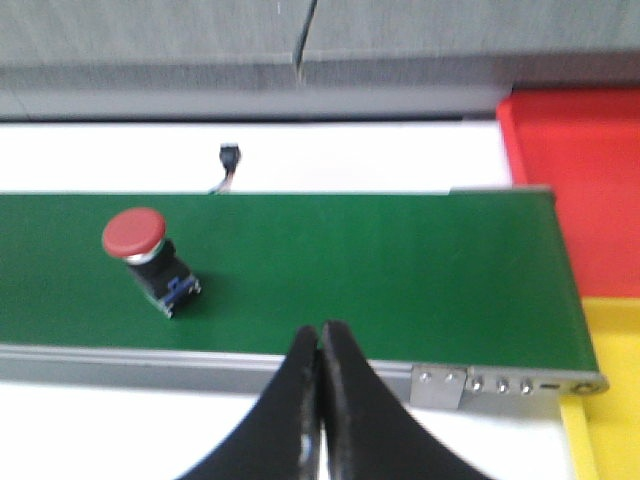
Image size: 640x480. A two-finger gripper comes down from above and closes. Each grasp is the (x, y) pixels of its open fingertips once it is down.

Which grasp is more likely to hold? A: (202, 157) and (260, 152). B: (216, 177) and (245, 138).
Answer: A

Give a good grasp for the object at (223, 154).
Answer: [[201, 161], [261, 153]]

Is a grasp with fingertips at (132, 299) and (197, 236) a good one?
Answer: Yes

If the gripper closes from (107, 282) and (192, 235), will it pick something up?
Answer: Yes

